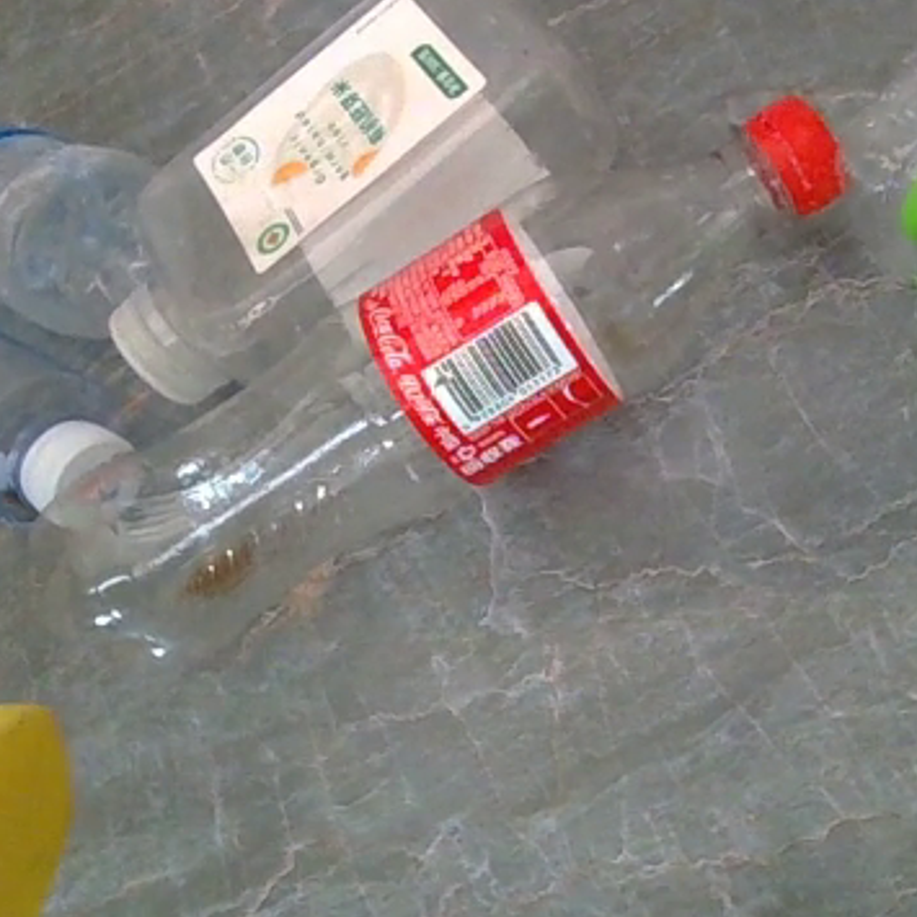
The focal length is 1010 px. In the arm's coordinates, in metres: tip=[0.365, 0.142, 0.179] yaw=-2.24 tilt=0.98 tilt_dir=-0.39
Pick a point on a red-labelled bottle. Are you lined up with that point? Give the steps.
Red-labelled bottle: pixel (479, 368)
Spot straight below the gripper: (845, 823)
Error right in the picture ≈ -0.066 m
Error up in the picture ≈ 0.101 m
Picture right, in the arm's axes = (cos(yaw), sin(yaw)) = (cos(-2.24), sin(-2.24)) = (-0.620, -0.784)
Picture up, in the arm's axes = (-sin(yaw), cos(yaw)) = (0.784, -0.620)
Move = error right · picture right + error up · picture up = -0.066 · (-0.620, -0.784) + 0.101 · (0.784, -0.620) = (0.120, -0.011) m
Goal = tip + move = (0.365, 0.142) + (0.120, -0.011) = (0.485, 0.131) m
Length of the move = √(0.120² + (-0.011)²) = 0.121 m
Lined up (within 0.02 m)? 0.121 ≥ 0.02, so no
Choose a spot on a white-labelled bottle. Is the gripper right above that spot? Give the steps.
White-labelled bottle: pixel (362, 122)
Spot straight below the gripper: (845, 823)
Error right in the picture ≈ -0.109 m
Error up in the picture ≈ 0.193 m
Picture right, in the arm's axes = (cos(yaw), sin(yaw)) = (cos(-2.24), sin(-2.24)) = (-0.620, -0.784)
Picture up, in the arm's axes = (-sin(yaw), cos(yaw)) = (0.784, -0.620)
Move = error right · picture right + error up · picture up = -0.109 · (-0.620, -0.784) + 0.193 · (0.784, -0.620) = (0.219, -0.034) m
Goal = tip + move = (0.365, 0.142) + (0.219, -0.034) = (0.584, 0.108) m
Length of the move = √(0.219² + (-0.034)²) = 0.222 m
Lined up (within 0.02 m)? 0.222 ≥ 0.02, so no
